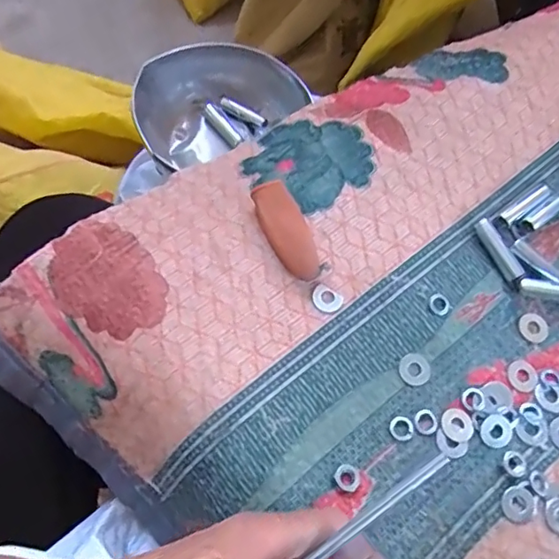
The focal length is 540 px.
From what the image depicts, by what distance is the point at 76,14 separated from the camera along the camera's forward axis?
110.5 centimetres

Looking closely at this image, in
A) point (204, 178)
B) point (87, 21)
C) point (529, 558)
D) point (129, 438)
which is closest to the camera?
point (529, 558)

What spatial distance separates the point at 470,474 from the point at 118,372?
0.686 ft

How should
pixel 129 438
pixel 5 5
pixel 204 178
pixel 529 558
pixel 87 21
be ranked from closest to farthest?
pixel 529 558
pixel 129 438
pixel 204 178
pixel 5 5
pixel 87 21

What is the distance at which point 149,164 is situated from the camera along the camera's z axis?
0.476 meters

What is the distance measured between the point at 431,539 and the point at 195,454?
134 millimetres

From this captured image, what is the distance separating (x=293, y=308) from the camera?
327mm

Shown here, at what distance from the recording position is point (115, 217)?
36.0 cm

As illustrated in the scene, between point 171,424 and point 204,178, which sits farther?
point 204,178

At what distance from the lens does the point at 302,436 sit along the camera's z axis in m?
0.300

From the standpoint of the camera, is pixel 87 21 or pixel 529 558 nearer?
pixel 529 558

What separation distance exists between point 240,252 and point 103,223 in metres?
0.097

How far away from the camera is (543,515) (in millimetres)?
296

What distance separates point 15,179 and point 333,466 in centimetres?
41.6

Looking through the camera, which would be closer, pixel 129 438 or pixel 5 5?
pixel 129 438

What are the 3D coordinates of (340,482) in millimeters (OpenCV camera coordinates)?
(33, 108, 289)

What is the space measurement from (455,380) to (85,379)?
22.2cm

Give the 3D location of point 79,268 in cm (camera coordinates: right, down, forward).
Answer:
(-12.6, -0.7, 34.0)

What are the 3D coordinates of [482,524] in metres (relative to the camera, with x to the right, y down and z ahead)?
(0.110, 0.133, 0.292)

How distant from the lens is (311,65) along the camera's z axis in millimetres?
850

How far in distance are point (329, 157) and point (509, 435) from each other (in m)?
0.207

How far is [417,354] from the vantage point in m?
0.323

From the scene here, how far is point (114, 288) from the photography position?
330 mm
